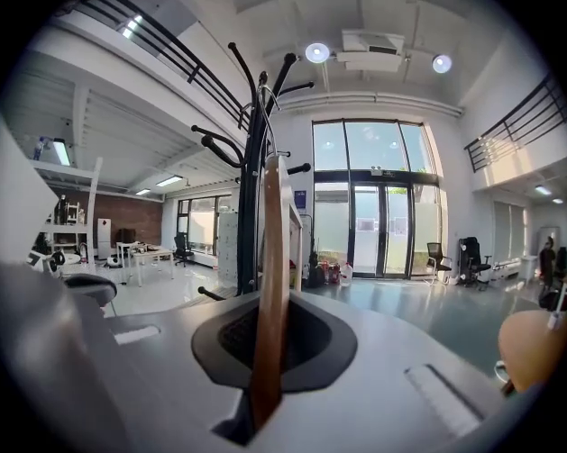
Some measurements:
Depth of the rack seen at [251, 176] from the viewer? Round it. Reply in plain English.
That's 0.3 m.
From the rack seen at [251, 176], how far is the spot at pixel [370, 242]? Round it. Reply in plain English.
3.5 m
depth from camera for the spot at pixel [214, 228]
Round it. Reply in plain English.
It's 4.1 m away.
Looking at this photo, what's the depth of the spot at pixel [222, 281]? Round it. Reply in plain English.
The spot at pixel [222, 281] sits about 3.2 m away.
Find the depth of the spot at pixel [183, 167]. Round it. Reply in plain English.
It's about 2.6 m away.
